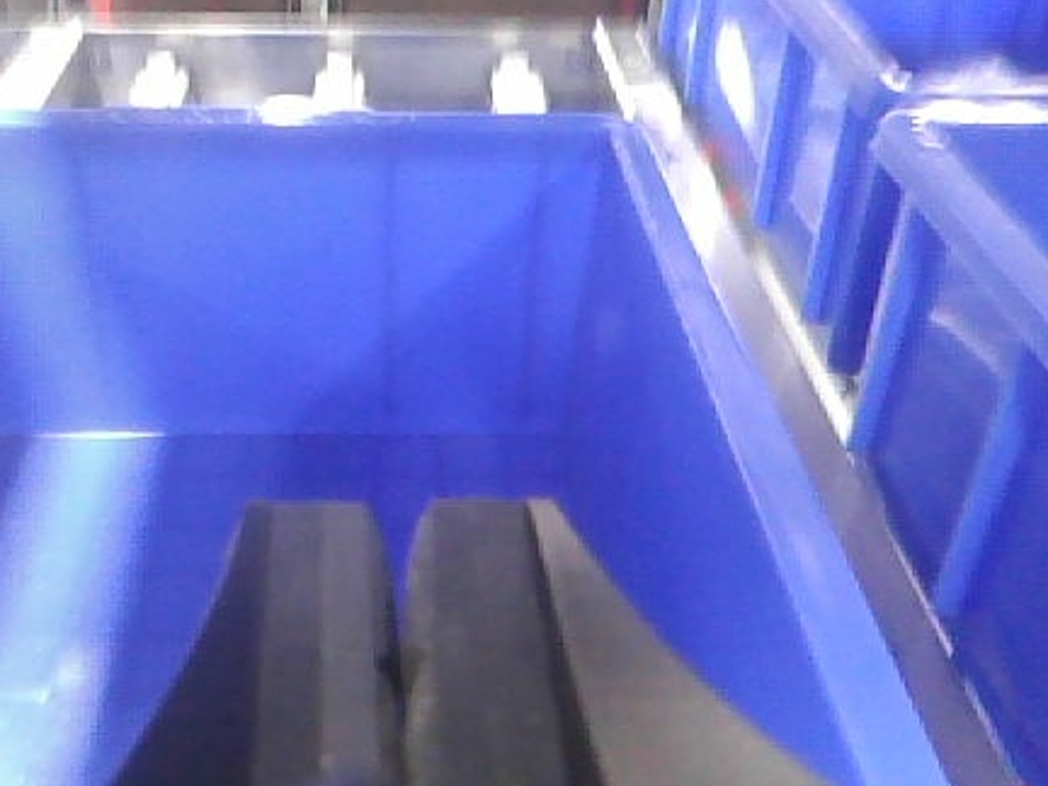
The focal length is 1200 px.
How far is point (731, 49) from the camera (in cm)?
85.5
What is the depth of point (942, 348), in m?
0.507
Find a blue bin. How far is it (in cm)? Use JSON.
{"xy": [1017, 413], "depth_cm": 43.3}
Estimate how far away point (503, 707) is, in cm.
8.6
